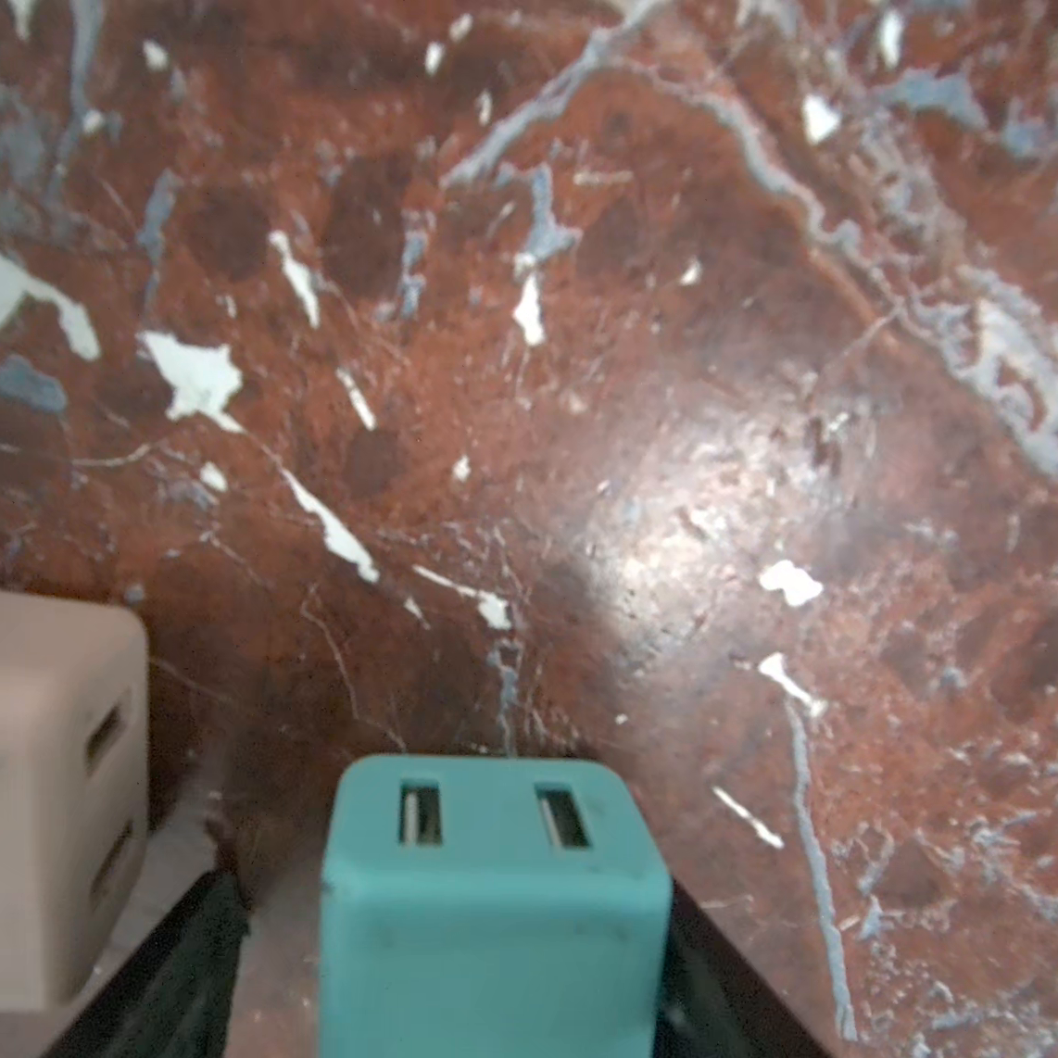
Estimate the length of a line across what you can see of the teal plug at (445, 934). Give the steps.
True size ≈ 3.9 cm
Edge pixels: (320, 932), (664, 940)
Apparent size = √((664 - 320)² + (940 - 932)²) = 344 px
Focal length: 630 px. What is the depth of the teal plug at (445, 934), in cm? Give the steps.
Depth = focal length × true size / apparent size = 630 × 3.9 / 344 = 7.1 cm
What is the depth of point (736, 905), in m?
0.101
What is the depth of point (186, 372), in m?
0.076
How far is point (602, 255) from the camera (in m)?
0.074
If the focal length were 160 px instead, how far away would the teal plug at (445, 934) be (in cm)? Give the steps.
Depth = focal length × true size / apparent size = 160 × 3.9 / 344 = 1.8 cm
